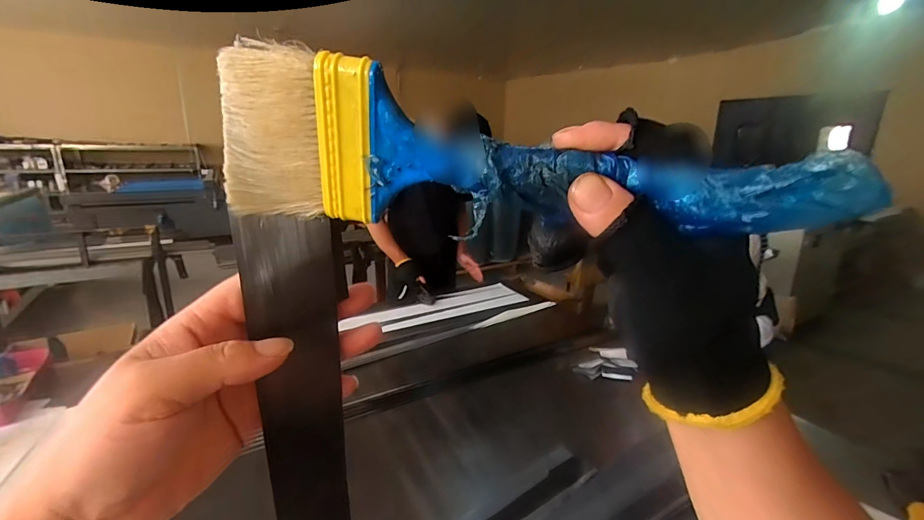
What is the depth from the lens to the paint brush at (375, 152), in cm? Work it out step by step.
Edge pixels: (223, 123), (893, 194)
Physical size across the line of sight ≈ 28.4 cm
Apparent size = √((893 - 223)² + (194 - 123)²) = 674 px
Focal length ≈ 430 px
Depth = focal length · physical size / apparent size = 430 · 28.4 / 674 = 18.1 cm
